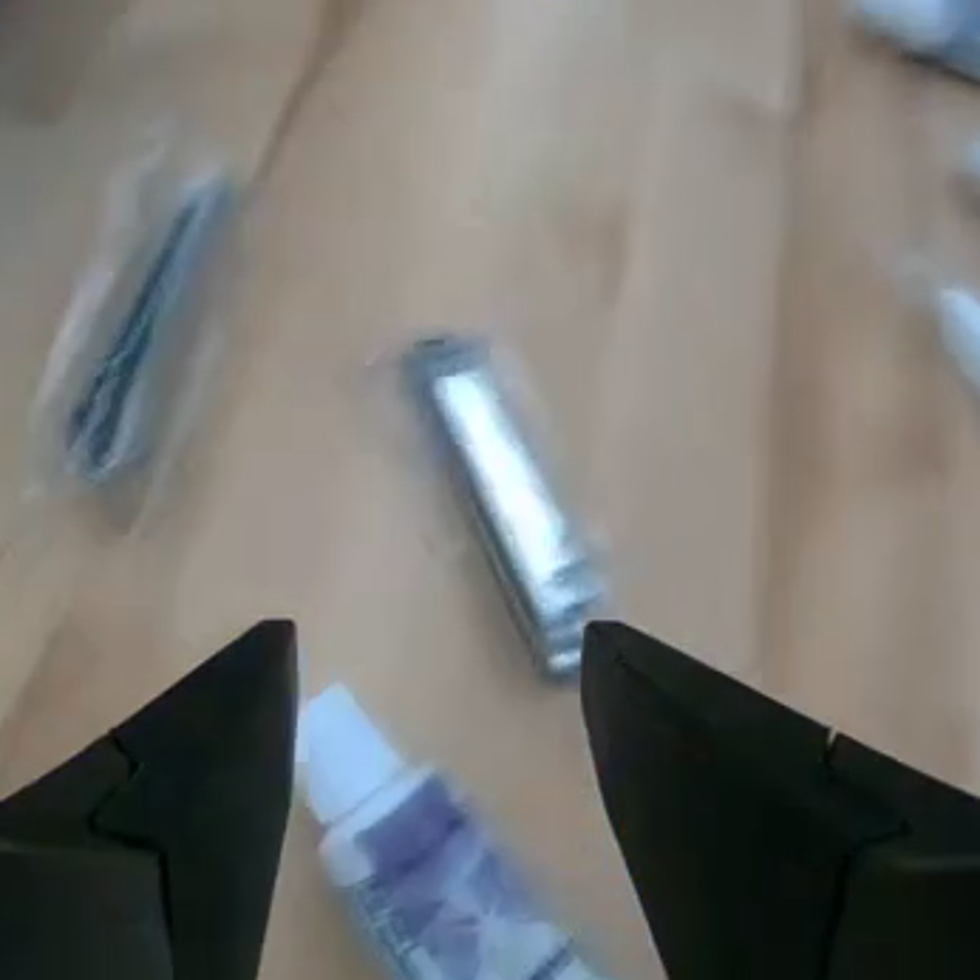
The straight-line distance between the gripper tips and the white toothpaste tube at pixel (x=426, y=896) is 5.1 cm.
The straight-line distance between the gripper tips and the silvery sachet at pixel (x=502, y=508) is 7.9 cm.
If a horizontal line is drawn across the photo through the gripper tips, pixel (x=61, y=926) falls below it.
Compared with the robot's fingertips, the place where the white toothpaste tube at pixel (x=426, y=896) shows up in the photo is lower.
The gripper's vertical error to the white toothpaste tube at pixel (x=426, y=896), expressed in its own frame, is 4.9 cm down.
